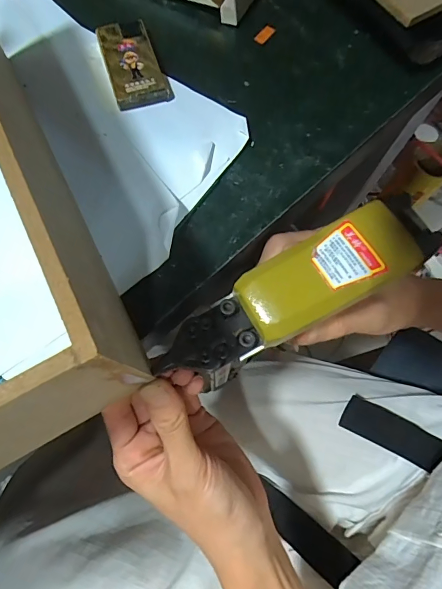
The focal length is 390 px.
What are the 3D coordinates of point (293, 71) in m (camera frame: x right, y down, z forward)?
(0.051, -0.158, 0.268)

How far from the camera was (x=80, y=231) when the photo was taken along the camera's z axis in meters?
0.224

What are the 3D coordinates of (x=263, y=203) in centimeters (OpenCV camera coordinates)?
(2.6, -5.6, 23.6)

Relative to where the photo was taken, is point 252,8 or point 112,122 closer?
point 112,122

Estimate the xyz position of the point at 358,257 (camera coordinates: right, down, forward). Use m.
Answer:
(0.066, -0.019, 0.190)

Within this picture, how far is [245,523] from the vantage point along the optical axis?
0.726ft

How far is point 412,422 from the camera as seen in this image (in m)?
0.379

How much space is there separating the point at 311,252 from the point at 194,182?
0.294ft

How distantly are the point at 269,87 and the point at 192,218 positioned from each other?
0.365 ft

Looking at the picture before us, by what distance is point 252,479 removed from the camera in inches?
10.10

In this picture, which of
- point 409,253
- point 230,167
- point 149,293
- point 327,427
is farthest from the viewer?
point 327,427

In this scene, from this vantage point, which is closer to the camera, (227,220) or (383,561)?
(227,220)

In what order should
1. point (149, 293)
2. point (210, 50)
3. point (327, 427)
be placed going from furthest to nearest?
point (327, 427)
point (210, 50)
point (149, 293)

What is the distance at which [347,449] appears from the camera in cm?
37.5

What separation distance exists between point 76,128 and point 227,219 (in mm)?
117

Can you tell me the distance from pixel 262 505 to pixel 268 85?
0.911 ft

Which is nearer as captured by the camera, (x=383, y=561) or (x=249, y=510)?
(x=249, y=510)

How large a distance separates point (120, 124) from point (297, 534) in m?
0.392

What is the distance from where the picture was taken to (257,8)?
0.277 m

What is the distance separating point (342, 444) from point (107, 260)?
28.6cm

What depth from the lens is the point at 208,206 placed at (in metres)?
0.235

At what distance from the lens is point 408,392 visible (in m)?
0.429

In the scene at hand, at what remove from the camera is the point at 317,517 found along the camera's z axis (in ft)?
1.261
